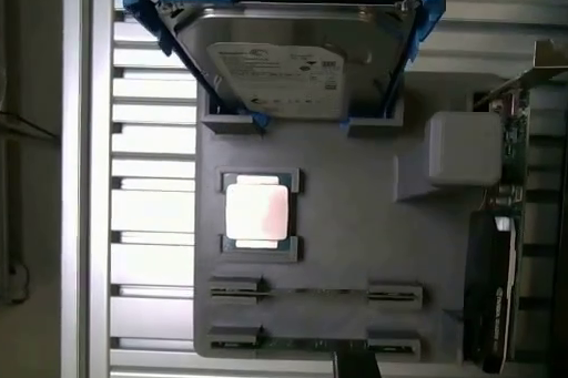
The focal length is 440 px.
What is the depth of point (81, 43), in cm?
31.5
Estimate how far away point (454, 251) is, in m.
0.31
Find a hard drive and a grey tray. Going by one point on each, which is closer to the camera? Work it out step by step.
Hard drive: pixel (293, 63), depth ≈ 20.5 cm
Grey tray: pixel (333, 208), depth ≈ 30.9 cm
Comparison: 20.5 < 30.9
Answer: hard drive
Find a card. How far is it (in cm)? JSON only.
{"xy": [488, 293], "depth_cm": 24.3}
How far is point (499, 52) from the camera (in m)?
0.31
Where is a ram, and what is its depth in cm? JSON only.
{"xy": [301, 346], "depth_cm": 31.7}
